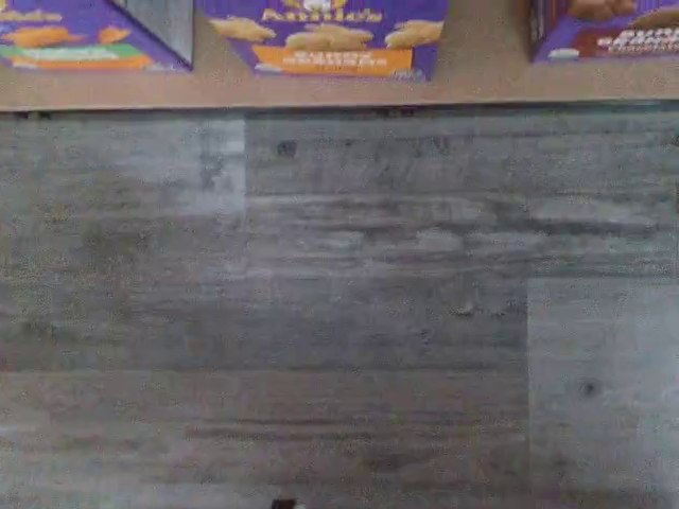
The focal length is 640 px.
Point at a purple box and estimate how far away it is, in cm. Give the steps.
Location: (329, 37)
Opposite edges: (229, 39), (439, 39)
Size in pixels = 439 − 229 = 210 px
True size ≈ 13.2 cm
Distance from the camera = focal length × true size ÷ size in pixels = 640 × 13.2 ÷ 210 = 40.2 cm
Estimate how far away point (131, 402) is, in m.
0.588
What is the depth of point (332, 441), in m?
0.575
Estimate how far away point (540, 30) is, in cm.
44.9
